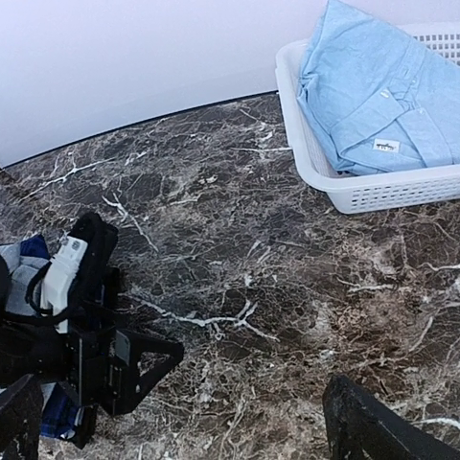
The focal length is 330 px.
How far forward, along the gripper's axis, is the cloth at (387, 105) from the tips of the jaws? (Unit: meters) 0.331 m
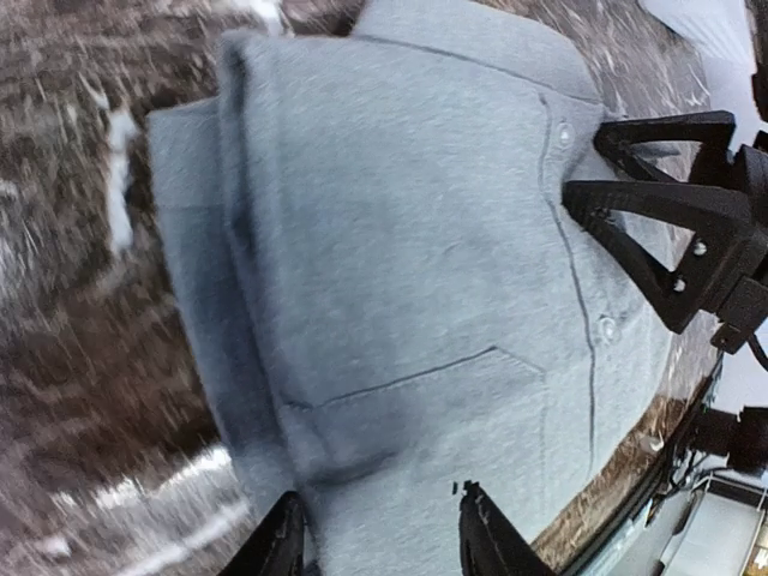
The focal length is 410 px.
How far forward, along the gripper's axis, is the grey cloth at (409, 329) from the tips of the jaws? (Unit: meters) 0.047 m
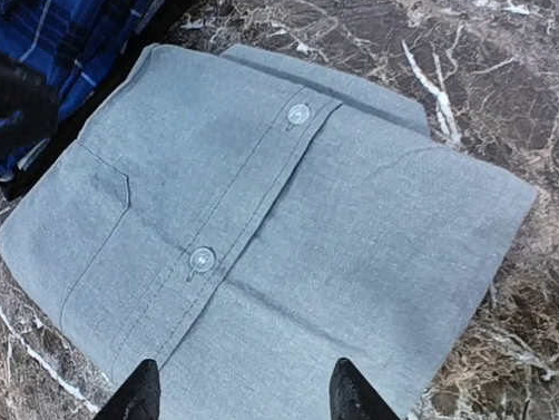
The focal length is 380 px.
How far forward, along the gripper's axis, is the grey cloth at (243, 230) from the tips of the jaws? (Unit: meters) 0.094 m
